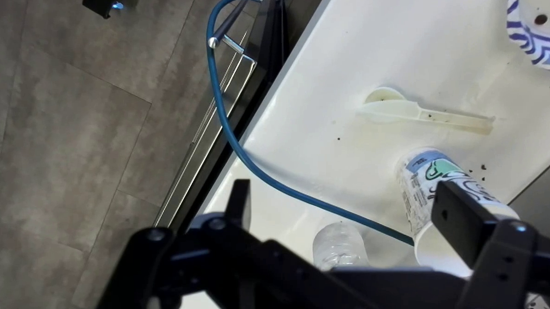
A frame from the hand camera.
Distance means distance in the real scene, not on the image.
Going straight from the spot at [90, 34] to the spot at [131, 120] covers 32 cm.
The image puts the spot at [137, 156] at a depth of 140 cm.
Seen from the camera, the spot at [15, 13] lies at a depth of 111 cm.
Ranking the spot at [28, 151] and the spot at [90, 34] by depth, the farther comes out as the spot at [28, 151].
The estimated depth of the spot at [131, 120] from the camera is 131 cm.
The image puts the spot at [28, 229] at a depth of 161 cm.
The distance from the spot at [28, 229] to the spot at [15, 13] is 101 cm.
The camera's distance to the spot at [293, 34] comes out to 52 cm.
